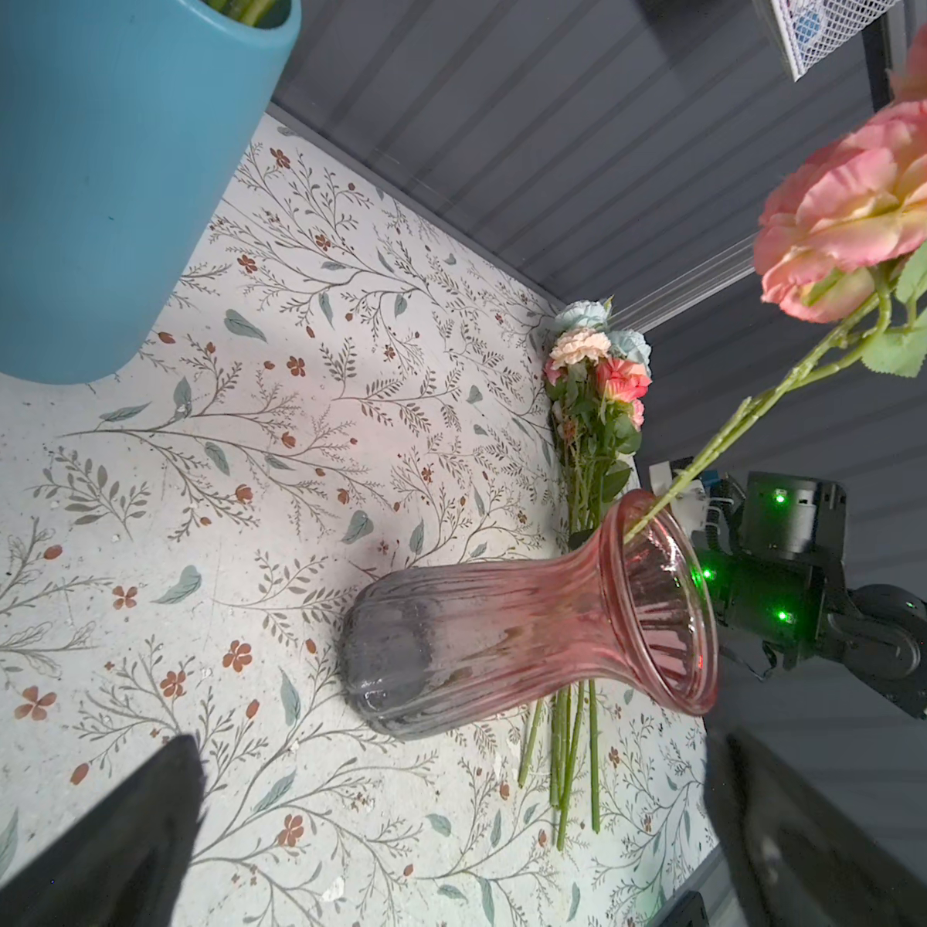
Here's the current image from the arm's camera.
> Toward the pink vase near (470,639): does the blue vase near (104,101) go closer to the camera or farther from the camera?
farther
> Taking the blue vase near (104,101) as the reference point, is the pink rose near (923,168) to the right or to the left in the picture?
right
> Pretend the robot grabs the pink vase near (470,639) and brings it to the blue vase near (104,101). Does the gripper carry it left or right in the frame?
left
